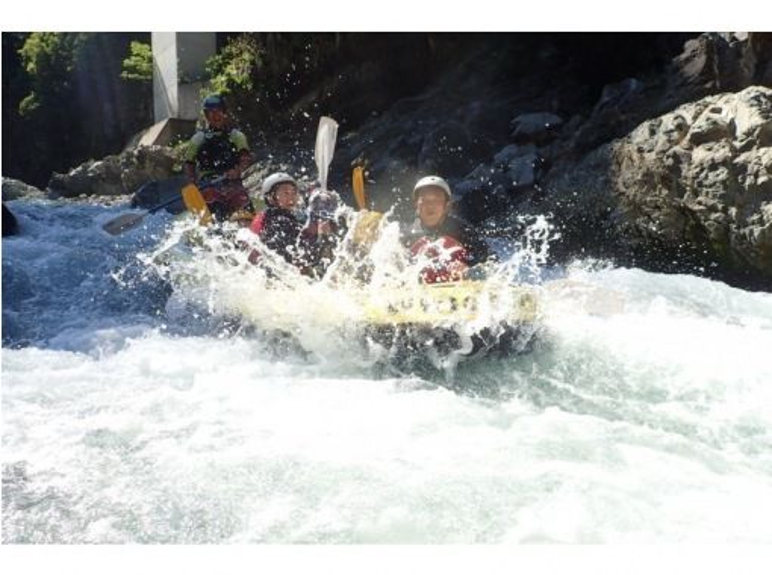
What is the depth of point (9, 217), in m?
7.191
